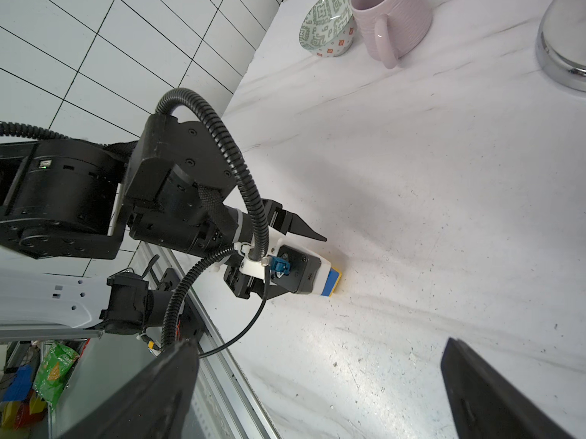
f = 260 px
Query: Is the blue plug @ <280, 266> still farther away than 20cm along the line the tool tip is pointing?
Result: No.
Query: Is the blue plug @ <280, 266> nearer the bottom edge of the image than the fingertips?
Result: No.
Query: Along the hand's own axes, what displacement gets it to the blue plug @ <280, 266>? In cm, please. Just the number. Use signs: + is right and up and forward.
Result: [-3.4, -5.1, 11.2]
